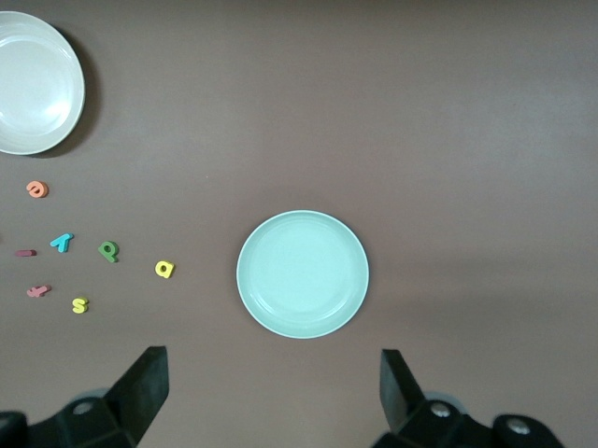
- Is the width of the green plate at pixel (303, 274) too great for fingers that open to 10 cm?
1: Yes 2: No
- 1
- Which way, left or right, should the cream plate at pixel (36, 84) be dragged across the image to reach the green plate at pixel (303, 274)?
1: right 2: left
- 1
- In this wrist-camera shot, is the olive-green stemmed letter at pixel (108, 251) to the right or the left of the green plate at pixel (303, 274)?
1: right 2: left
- 2
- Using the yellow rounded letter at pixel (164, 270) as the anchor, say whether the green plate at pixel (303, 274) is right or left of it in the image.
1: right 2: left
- 1
